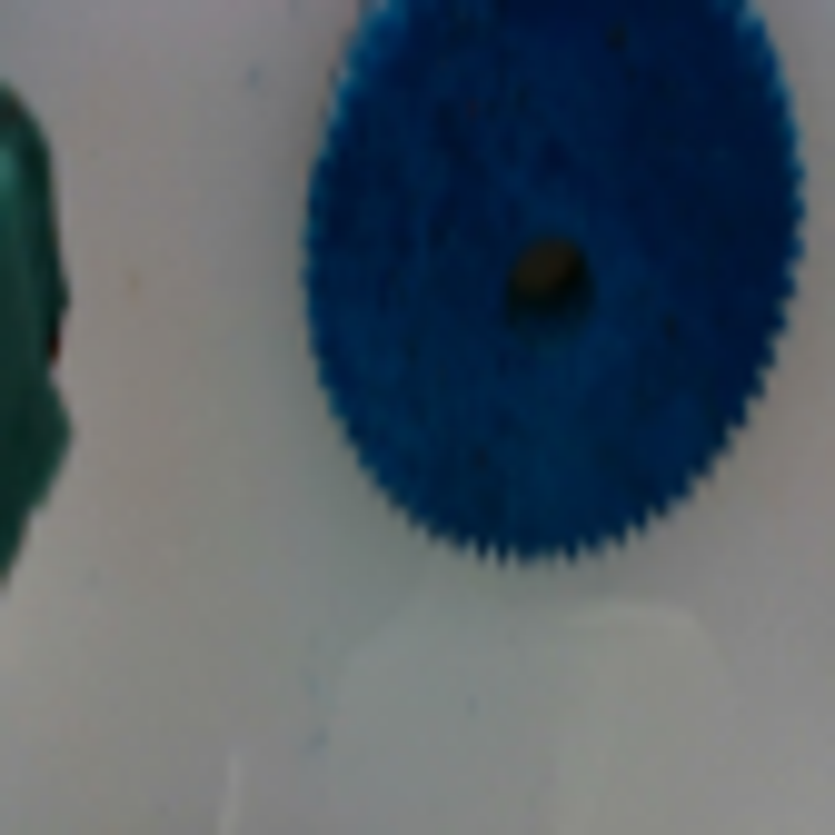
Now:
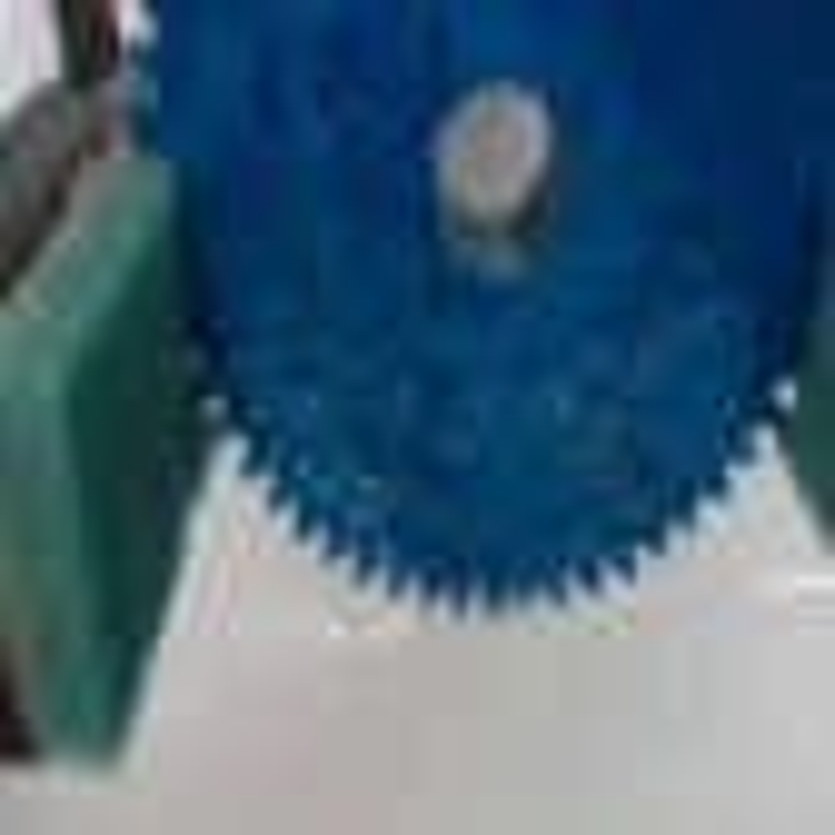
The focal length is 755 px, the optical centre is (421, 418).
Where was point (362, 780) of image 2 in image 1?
out of view
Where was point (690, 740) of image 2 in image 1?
out of view
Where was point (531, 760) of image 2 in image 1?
out of view
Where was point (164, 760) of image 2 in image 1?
out of view
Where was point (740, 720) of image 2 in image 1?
out of view
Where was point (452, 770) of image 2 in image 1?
out of view
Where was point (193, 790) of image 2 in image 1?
out of view
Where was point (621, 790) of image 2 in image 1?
out of view
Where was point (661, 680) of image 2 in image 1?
out of view
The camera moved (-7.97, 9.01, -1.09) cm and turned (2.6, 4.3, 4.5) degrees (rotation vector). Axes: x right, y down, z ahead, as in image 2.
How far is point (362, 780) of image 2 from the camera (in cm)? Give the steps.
Same point in image 1: out of view, so can't triangulate
Estimated depth ~ 30.9 cm
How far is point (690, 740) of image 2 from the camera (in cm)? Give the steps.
Same point in image 1: out of view, so can't triangulate
Estimated depth ~ 30.4 cm
